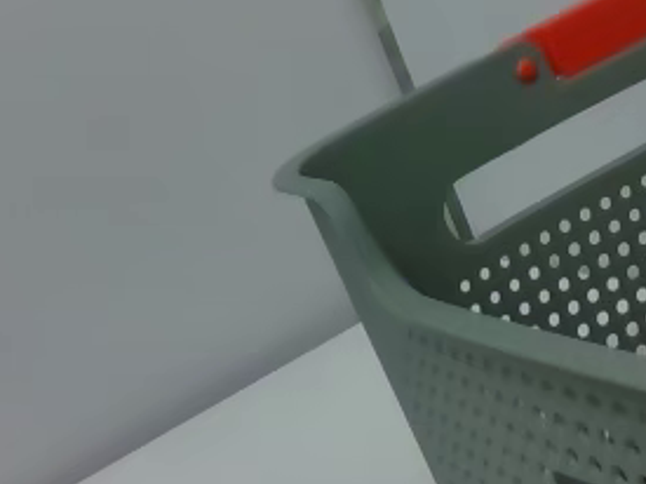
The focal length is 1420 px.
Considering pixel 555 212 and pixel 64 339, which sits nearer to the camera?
pixel 555 212

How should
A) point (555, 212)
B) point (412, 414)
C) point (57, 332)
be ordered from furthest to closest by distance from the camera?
1. point (57, 332)
2. point (555, 212)
3. point (412, 414)

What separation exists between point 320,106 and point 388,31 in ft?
0.223

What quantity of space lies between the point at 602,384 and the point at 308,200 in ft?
0.478

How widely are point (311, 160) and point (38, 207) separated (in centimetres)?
40.9

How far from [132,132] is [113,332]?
0.126 metres

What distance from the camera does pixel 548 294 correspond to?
0.548 m

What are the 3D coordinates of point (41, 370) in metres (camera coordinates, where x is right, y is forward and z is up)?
(-0.174, 0.879, -0.079)

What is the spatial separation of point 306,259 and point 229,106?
0.373ft

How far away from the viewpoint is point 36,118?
2.804ft

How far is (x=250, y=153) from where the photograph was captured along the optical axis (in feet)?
2.971

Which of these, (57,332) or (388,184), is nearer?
(388,184)

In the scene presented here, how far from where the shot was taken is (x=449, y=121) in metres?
0.526

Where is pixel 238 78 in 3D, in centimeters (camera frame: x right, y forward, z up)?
(-5.4, 89.6, 10.4)

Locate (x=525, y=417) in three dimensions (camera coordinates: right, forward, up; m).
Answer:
(0.054, 0.386, -0.047)

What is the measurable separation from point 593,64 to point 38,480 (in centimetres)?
49.1

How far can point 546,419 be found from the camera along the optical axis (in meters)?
0.376

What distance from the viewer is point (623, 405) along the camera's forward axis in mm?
335

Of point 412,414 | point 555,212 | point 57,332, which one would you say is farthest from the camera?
point 57,332

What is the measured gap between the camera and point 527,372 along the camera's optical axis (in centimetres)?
36.5

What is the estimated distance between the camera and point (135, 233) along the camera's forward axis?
0.887 m

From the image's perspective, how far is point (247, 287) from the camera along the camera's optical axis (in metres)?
0.919

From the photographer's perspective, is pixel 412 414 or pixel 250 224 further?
pixel 250 224
